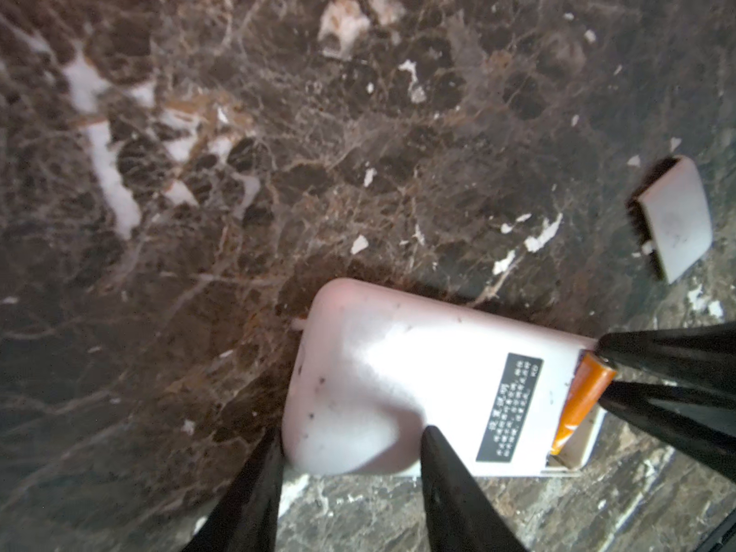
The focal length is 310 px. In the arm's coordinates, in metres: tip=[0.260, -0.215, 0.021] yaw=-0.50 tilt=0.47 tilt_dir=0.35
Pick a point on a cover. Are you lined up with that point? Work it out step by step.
Cover: at (677, 219)
Where the gripper would land: (346, 445)
Offset right in the image: about 0.164 m
Offset up in the image: about 0.065 m
Image right, in the arm's axes = (cos(yaw), sin(yaw)) = (cos(-0.50), sin(-0.50)) = (0.878, -0.479)
Image up, in the arm's axes = (-sin(yaw), cos(yaw)) = (0.479, 0.878)
Move = offset right * image right + offset up * image up = 0.164 * (0.878, -0.479) + 0.065 * (0.479, 0.878) = (0.175, -0.021) m
New position = tip + move = (0.260, -0.215) + (0.175, -0.021) = (0.435, -0.236) m
Distance to move = sqrt(0.175^2 + (-0.021)^2) = 0.176 m
Lined up (within 0.02 m)? 0.176 >= 0.02, so no
